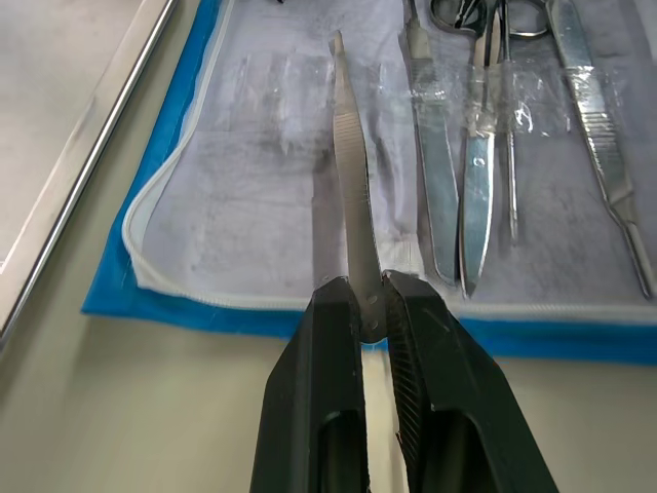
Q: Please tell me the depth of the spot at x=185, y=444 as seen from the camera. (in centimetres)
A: 11.3 centimetres
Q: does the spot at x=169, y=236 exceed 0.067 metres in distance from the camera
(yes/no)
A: yes
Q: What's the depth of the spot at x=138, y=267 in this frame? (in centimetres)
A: 12.3 centimetres
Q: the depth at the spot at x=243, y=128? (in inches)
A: 5.7 inches
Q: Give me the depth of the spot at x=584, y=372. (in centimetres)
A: 11.0 centimetres
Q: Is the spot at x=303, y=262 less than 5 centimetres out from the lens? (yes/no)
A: no
